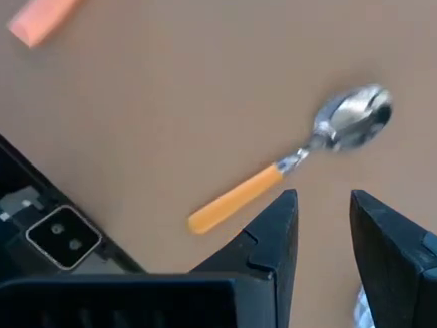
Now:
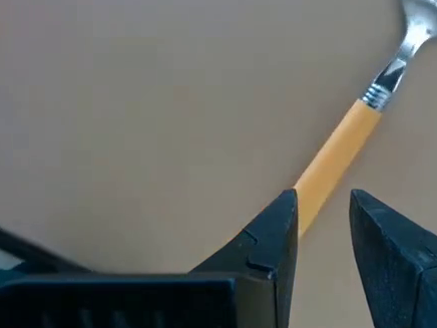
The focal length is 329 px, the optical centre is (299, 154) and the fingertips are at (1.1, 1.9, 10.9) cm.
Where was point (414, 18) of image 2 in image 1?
[319, 132]
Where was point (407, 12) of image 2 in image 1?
[316, 127]
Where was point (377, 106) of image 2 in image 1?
[284, 169]
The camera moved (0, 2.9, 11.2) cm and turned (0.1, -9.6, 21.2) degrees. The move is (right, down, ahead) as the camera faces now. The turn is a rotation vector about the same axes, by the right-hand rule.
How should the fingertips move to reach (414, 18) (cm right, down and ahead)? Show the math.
Match in image 1: (319, 132)
Lens distortion: small
Corrected for the turn = (319, 132) rotated by (-0.1, 9.6, -21.2) degrees = (365, 116)
Shift in y = 116 - 18 = 98 px
Pixels from centre = 116 - 154 = -38 px
Depth = (focal length * move down - pixels from centre * move ahead) / shift = (329 * 2.9 - (-38) * 11.2) / 98 = (954.1 - (-425.6)) / 98 = 1379.7 / 98 = 14.1 cm
Right of the camera = (x - centre x) * depth / focal length = (414 - 299) * 14.1 / 329 = 4.9 cm
Down from the camera = (y - centre y) * depth / focal length = (18 - 154) * 14.1 / 329 = -5.8 cm
From the fingertips = (right, down, depth) - fingertips = (4.9, -5.8, 14.1) - (1.1, 1.9, 10.9) = (3.8, -7.7, 3.2) cm
Between the fingers? no
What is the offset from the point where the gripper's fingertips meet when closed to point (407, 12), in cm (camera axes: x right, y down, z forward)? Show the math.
Match in image 1: (316, 127)
Lens distortion: small
Corrected for the turn = (316, 127) rotated by (-0.1, 9.6, -21.2) degrees = (360, 112)
Shift in y = 112 - 12 = 100 px
Pixels from centre = 112 - 154 = -42 px
Depth = (focal length * move down - pixels from centre * move ahead) / shift = (329 * 2.9 - (-42) * 11.2) / 100 = (954.1 - (-470.4)) / 100 = 1424.5 / 100 = 14.2 cm
Right of the camera = (x - centre x) * depth / focal length = (407 - 299) * 14.2 / 329 = 4.7 cm
Down from the camera = (y - centre y) * depth / focal length = (12 - 154) * 14.2 / 329 = -6.1 cm
From the fingertips = (right, down, depth) - fingertips = (4.7, -6.1, 14.2) - (1.1, 1.9, 10.9) = (3.6, -8.0, 3.3) cm
Between the fingers? no
